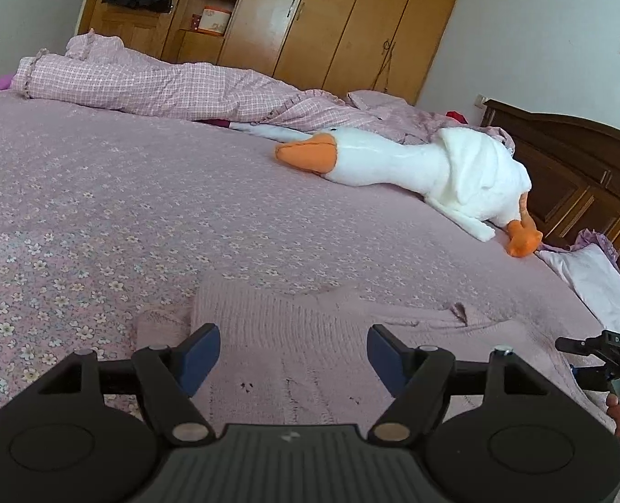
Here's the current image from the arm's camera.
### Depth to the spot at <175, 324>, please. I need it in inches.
roughly 8.8 inches

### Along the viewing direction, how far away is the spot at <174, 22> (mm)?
roughly 2434 millimeters

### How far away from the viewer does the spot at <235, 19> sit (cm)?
roughly 207.6 centimeters

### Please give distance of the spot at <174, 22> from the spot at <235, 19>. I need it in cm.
roughly 85.8 centimeters

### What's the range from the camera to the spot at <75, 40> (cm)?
roughly 80.5 centimeters

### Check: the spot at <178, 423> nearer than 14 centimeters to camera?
yep

